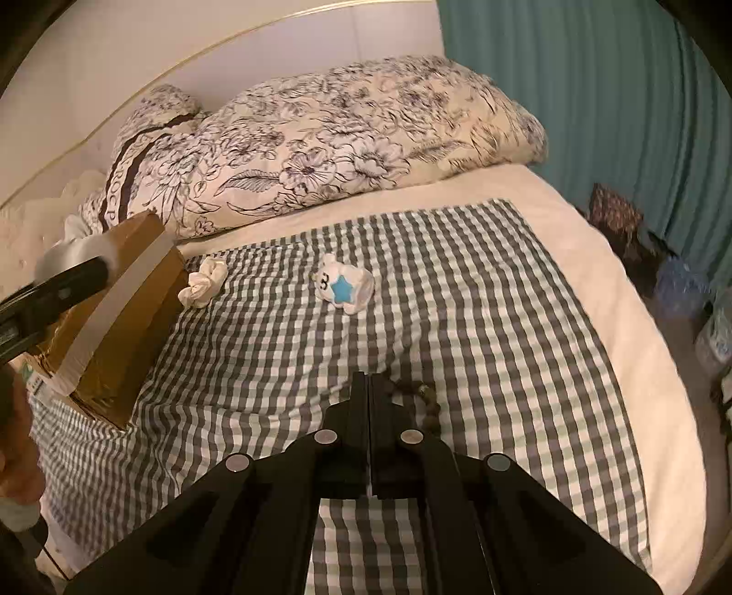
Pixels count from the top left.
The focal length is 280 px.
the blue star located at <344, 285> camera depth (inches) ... 11.3
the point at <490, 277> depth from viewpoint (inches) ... 10.9
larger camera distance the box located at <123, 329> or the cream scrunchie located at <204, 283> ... cream scrunchie
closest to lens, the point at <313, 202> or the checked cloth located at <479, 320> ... checked cloth located at <479, 320>
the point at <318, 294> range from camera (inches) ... 13.2
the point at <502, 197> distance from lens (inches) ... 16.2
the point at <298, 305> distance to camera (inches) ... 13.1
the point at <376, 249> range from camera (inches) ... 14.2
